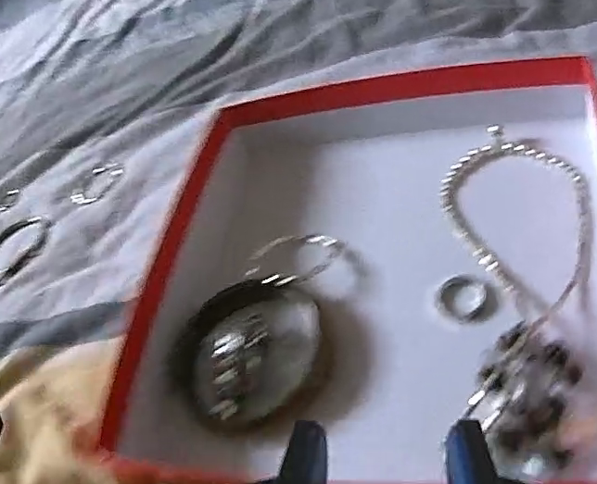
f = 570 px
How far is the surface at (x=546, y=451) from the surface at (x=515, y=361)? About 1.5 inches.
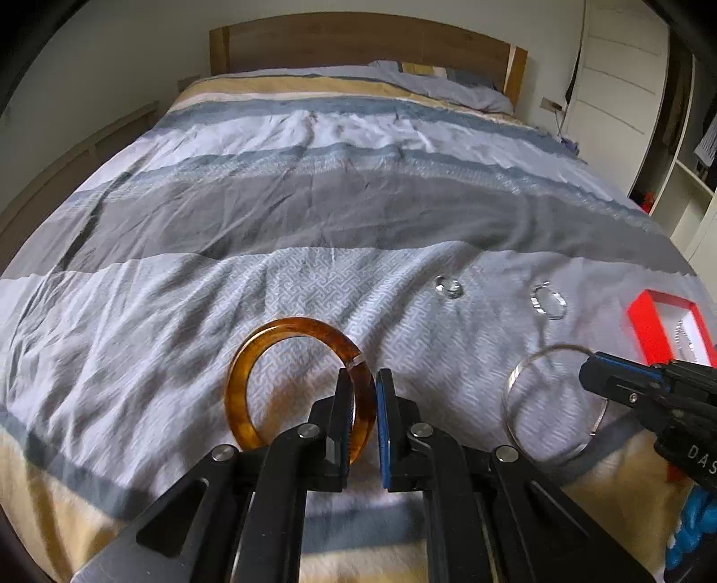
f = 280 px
How far is the surface at (x=345, y=418) from the quilt at (x=224, y=278)? About 6.0 inches.
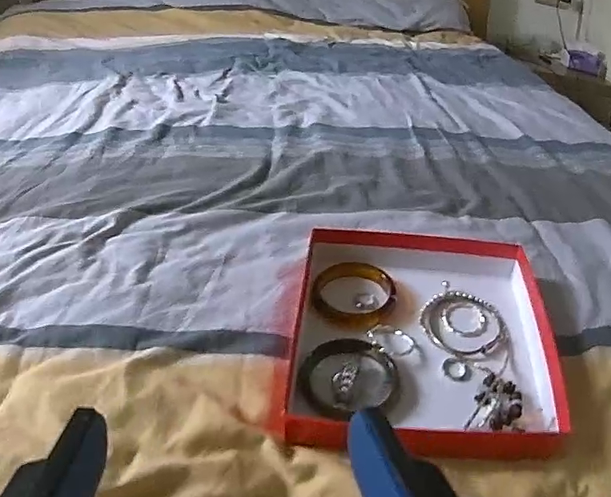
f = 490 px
How far is the tray at (x=428, y=438) from the bedspread at (x=92, y=196)? About 18.7 inches.
